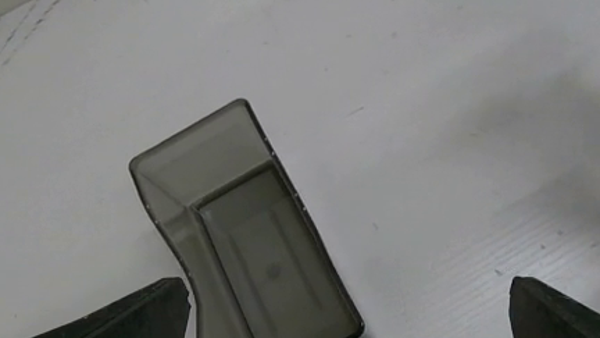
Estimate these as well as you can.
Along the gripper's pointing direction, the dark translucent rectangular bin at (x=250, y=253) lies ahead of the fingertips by 13 cm.
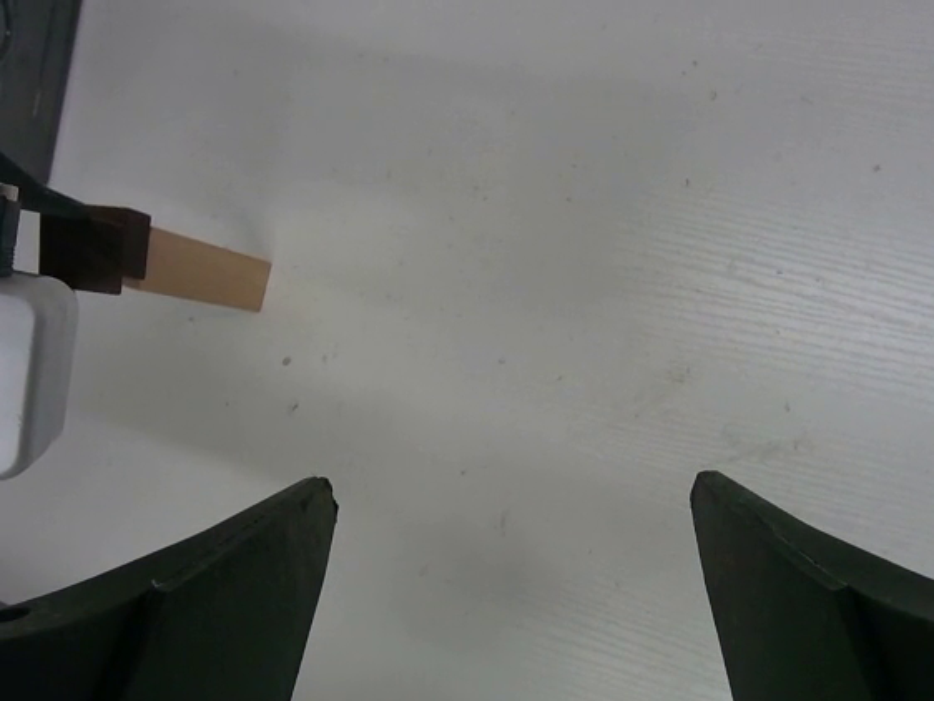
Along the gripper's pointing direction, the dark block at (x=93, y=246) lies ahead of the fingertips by 14 cm.
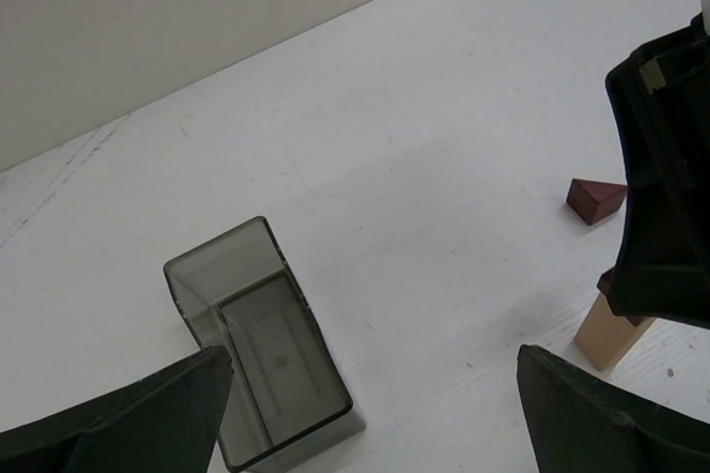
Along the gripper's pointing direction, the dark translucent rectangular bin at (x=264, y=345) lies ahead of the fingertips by 13 cm.
